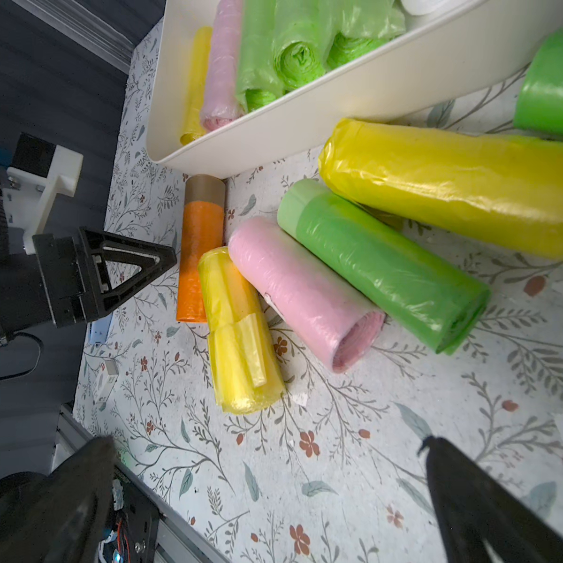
Treating the picture as a map oriented with north at the top, which is further south: the pink roll located at (x=331, y=315) or the long roll located at (x=528, y=194)?
[a] the pink roll
[b] the long roll
=> [a] the pink roll
If you stood behind the lens, would the pink roll located at (x=331, y=315) be on your right compared to the long roll located at (x=528, y=194)?
[a] yes
[b] no
=> [b] no
Scanning the photo from the right edge inward, does the pink roll located at (x=331, y=315) show up earlier than the long roll located at (x=528, y=194)?
[a] no
[b] yes
=> [a] no
